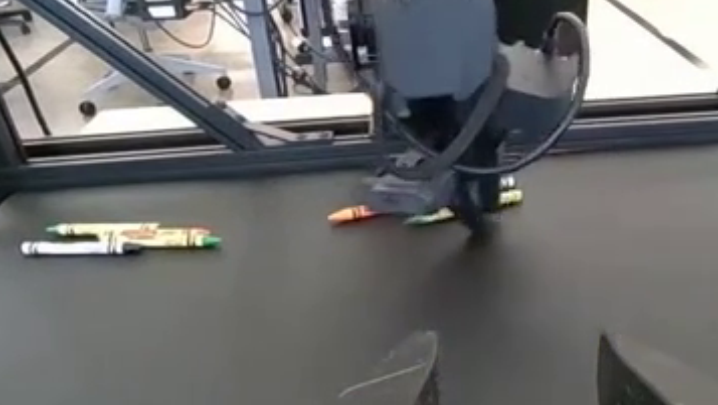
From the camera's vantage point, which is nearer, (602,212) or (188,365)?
(188,365)

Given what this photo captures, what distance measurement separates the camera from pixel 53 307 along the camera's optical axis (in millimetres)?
464

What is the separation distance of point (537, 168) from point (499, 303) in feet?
0.642

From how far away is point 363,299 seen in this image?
0.427 meters

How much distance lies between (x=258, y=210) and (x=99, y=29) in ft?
0.620

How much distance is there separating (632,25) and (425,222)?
11.901 ft

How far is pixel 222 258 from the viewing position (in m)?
0.492

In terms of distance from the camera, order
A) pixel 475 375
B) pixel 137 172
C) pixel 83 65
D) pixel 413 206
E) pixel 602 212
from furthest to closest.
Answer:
pixel 83 65 > pixel 137 172 > pixel 602 212 > pixel 413 206 > pixel 475 375

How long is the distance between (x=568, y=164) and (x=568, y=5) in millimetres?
2163

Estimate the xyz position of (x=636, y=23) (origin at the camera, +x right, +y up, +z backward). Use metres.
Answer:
(1.600, 1.038, -3.675)

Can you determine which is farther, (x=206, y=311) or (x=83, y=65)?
(x=83, y=65)

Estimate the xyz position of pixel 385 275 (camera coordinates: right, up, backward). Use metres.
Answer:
(0.019, -0.050, -0.450)

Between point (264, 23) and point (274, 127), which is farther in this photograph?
point (264, 23)

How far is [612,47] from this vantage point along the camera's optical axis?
331.2 centimetres

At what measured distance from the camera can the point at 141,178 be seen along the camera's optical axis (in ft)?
2.034

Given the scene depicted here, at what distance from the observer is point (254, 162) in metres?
0.606

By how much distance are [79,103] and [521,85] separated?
3.034 metres

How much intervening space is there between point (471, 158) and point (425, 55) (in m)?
0.098

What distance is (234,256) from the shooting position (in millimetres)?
493

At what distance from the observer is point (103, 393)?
1.251 ft

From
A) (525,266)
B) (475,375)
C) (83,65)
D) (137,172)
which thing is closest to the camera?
(475,375)

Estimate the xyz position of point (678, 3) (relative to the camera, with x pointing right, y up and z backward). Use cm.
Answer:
(200.5, 125.9, -396.8)

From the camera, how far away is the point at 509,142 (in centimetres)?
41.3
